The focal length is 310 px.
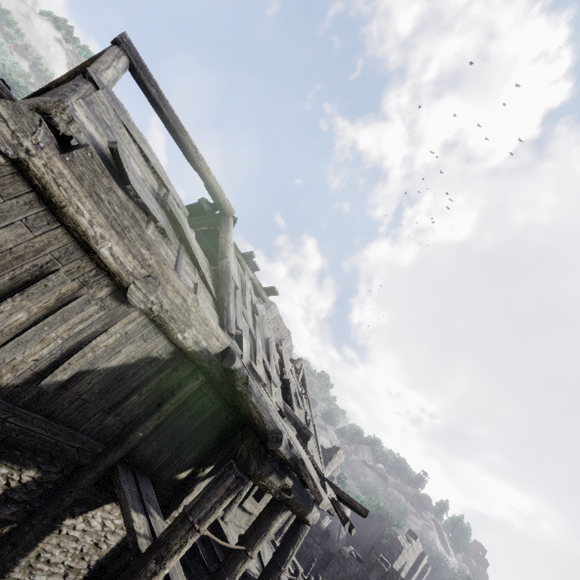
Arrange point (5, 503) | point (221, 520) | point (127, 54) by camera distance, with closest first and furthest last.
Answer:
point (5, 503) → point (127, 54) → point (221, 520)

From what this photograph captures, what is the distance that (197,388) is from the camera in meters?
6.61

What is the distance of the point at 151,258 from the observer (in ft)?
16.4

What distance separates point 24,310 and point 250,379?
3.71 metres

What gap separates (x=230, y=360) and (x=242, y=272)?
14.3 feet

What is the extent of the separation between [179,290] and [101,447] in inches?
123

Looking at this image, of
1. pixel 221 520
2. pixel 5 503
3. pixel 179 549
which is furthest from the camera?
pixel 221 520

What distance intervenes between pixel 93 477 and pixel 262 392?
3298 mm

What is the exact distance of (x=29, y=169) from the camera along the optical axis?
11.9 ft

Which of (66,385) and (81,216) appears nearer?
(81,216)

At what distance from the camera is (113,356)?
5145 mm

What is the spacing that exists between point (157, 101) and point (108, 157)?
456 cm

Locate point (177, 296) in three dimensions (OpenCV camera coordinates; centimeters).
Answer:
(-201, 12, 558)

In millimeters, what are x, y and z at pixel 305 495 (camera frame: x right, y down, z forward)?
(316, 4511, 6847)

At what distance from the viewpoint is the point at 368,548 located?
3122 cm

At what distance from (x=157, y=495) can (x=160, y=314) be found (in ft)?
14.5

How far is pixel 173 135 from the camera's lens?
8680 mm

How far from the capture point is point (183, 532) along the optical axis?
4.52 metres

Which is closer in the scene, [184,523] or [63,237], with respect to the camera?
[63,237]

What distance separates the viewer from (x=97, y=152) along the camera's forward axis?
4.40 metres

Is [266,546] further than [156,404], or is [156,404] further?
[266,546]

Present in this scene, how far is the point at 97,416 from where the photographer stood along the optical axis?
5.35 metres

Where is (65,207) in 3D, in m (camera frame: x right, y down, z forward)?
(-2.83, -1.03, 3.93)
